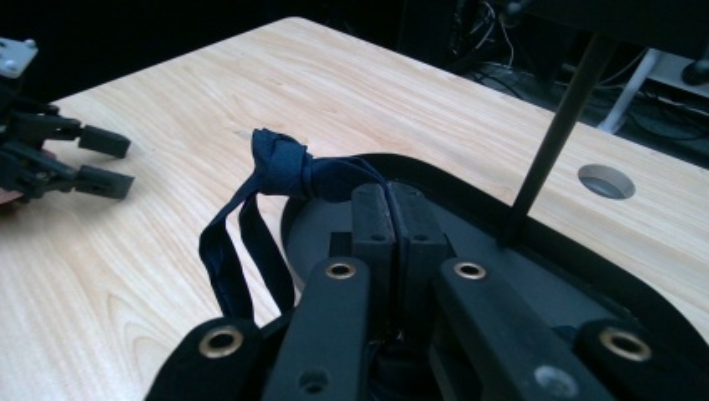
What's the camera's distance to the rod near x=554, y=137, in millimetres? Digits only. 207
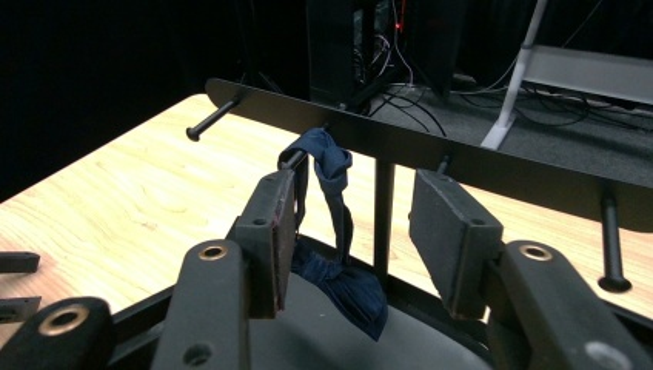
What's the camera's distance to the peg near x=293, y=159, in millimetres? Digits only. 164
